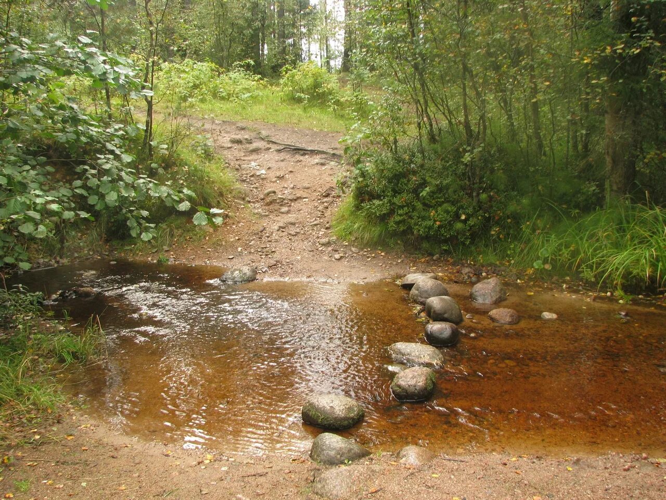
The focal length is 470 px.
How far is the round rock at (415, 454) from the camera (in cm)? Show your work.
Edge pixels: (397, 454), (433, 458)
Real size: about 26.6 cm
Size in the image = sqrt((433 - 397)^2 + (458 - 454)^2) = 36 px
Distance from the camera = focal length * real size / size in the image = 470 * 26.6 / 36 = 347.3 cm
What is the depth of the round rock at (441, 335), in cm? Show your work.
Edge pixels: (424, 333), (459, 333)
Real size: about 40.4 cm
Size in the image = 459 - 424 = 35 px
Distance from the camera = focal length * real size / size in the image = 470 * 40.4 / 35 = 542.5 cm
